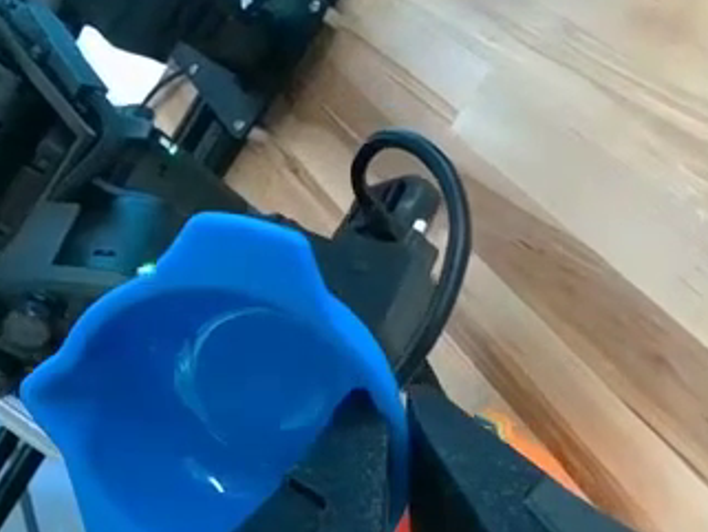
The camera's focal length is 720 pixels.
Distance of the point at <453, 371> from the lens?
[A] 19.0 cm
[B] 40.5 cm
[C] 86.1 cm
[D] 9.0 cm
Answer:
[B] 40.5 cm
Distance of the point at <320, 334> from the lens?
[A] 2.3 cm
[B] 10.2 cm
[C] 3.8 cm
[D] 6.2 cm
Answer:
[B] 10.2 cm
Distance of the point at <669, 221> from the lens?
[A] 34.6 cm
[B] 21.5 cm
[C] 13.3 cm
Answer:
[A] 34.6 cm
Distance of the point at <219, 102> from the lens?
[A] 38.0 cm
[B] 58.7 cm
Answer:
[B] 58.7 cm
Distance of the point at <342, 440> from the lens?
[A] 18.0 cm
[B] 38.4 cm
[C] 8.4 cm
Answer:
[C] 8.4 cm
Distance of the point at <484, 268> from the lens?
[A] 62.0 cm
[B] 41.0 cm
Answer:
[B] 41.0 cm
